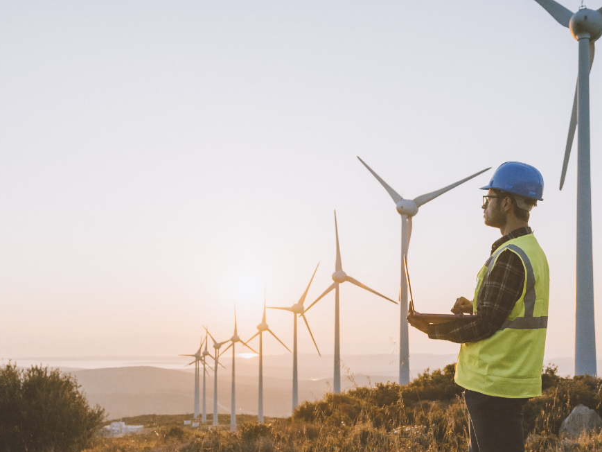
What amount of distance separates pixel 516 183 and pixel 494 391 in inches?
56.7

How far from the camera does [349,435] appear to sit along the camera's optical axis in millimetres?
10513

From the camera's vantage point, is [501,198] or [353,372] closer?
[501,198]

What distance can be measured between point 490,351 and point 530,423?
30.1ft

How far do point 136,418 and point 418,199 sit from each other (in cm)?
5648

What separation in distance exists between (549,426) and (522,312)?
916 cm

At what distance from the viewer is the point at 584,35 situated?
968 inches

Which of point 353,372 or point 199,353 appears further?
point 199,353

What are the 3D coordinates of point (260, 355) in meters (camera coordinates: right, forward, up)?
(-4.25, 62.30, -13.64)

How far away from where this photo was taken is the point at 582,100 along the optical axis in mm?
23414

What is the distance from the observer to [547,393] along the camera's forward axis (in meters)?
13.4

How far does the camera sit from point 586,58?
78.7ft

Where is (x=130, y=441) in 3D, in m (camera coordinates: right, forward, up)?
(-8.56, 29.80, -10.86)

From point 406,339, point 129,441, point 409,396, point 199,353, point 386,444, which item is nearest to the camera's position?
point 386,444

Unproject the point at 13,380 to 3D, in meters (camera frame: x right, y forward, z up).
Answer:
(-11.23, 23.41, -6.09)

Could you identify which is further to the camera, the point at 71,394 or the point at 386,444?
the point at 71,394

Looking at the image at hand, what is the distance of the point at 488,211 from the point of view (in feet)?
14.0

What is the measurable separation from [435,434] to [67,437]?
17018 mm

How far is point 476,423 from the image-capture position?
385 centimetres

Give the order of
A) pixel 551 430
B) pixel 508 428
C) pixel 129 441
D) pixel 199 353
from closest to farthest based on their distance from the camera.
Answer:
pixel 508 428
pixel 551 430
pixel 129 441
pixel 199 353

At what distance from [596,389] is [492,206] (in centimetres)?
1231

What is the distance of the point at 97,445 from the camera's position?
2382cm

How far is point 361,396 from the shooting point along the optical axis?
18.4 m
